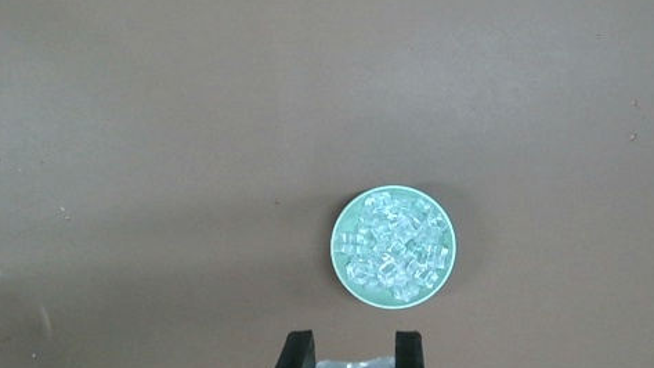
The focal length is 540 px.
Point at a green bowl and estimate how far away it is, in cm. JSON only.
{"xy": [347, 222], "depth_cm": 58.0}
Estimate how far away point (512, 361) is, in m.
0.635
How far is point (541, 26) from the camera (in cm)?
60.7
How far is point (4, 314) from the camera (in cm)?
62.7
